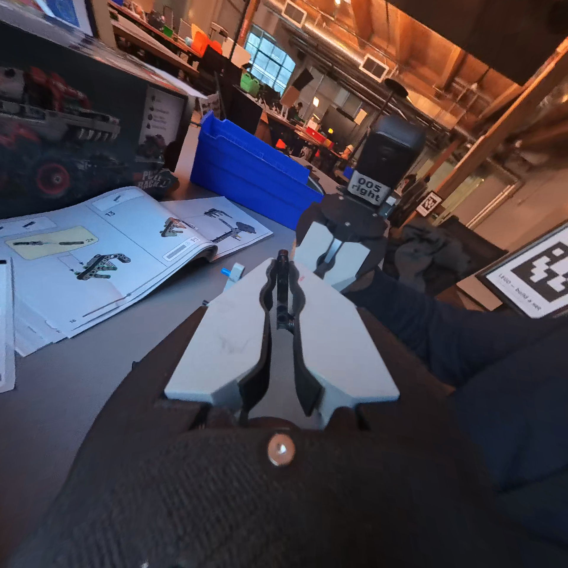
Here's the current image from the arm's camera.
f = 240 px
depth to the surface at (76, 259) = 0.211 m.
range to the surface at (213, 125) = 0.561 m.
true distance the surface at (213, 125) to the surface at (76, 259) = 0.496 m.
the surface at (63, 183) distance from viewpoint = 0.225 m.
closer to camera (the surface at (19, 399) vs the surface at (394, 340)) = The surface at (394, 340).
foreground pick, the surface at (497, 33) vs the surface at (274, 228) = The surface at (274, 228).
